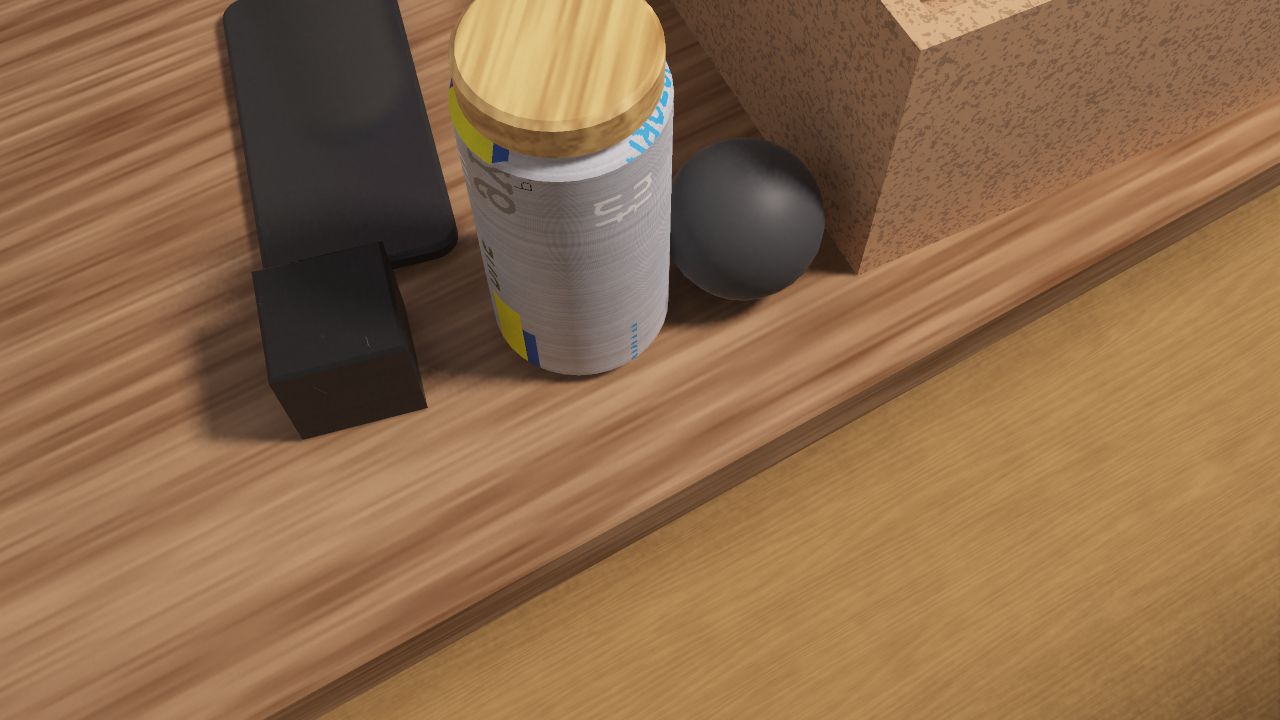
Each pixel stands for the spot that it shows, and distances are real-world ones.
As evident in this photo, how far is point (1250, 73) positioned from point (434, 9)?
0.334m

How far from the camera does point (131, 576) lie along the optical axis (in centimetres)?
39.3

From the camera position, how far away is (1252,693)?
4.185 feet

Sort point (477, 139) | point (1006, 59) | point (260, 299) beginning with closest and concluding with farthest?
point (477, 139)
point (1006, 59)
point (260, 299)

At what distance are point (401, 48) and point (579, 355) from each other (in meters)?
0.174

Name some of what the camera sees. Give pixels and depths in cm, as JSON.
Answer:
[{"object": "cube", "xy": [338, 340], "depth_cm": 38.5}, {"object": "jar", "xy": [568, 172], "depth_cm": 32.3}]

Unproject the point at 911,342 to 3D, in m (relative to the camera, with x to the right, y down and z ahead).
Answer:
(0.100, -0.006, 0.434)

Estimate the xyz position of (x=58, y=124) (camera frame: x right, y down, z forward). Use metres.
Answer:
(-0.240, -0.097, 0.487)

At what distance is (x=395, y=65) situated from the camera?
0.490 metres

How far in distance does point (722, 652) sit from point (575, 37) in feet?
3.501

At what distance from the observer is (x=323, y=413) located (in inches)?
15.91

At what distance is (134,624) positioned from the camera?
38.6cm

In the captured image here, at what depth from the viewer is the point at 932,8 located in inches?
20.10

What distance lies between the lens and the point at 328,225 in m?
0.451

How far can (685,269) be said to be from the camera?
419 millimetres

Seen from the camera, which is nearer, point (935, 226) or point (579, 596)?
point (935, 226)

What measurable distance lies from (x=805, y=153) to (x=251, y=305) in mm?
217
